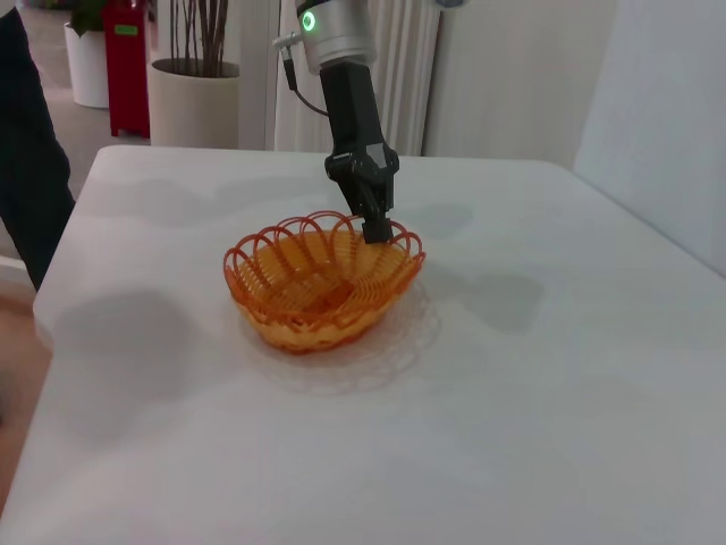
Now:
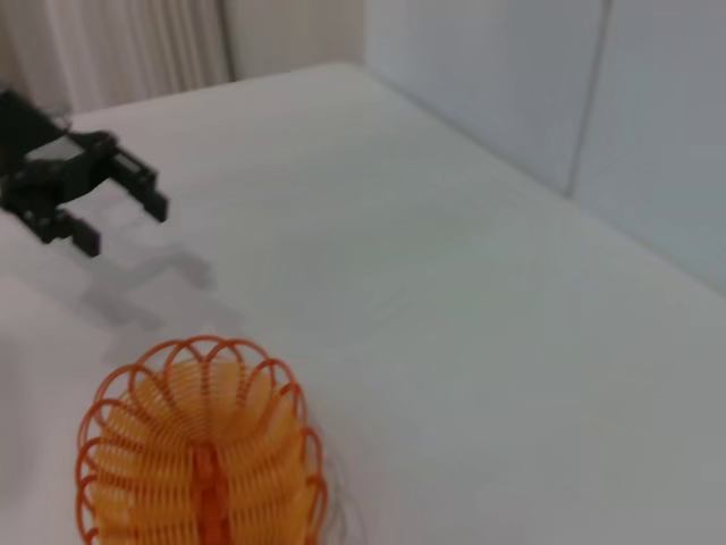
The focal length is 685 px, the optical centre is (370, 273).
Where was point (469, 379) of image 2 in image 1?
[663, 470]
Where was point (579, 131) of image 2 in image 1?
out of view
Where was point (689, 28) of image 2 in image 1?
out of view
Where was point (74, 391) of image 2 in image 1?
[237, 362]
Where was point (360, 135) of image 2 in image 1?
[557, 222]
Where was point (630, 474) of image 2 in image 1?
out of view
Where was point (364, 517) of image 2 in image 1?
out of view
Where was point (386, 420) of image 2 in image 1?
[559, 482]
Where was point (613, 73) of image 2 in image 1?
out of view
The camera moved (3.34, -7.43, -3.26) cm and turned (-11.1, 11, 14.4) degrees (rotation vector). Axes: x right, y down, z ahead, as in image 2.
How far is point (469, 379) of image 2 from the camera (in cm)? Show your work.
Same point in image 1: (663, 470)
Lens distortion: small
Without the rotation = (663, 470) rotated by (11.1, -11, -14.4) degrees = (533, 270)
Disparity in y = 270 - 379 = -109 px
Pixels from centre = 270 - 273 = -3 px
Depth = (focal length * move down - pixels from centre * move ahead) / disparity = (685 * (-7.43) - (-3) * (-3.26)) / (-109) = (-5089.55 - 9.78) / (-109) = -5099.33 / (-109) = 46.8 cm
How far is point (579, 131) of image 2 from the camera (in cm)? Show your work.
Same point in image 1: out of view, so can't triangulate
Depth by eye ≈ 62.7 cm
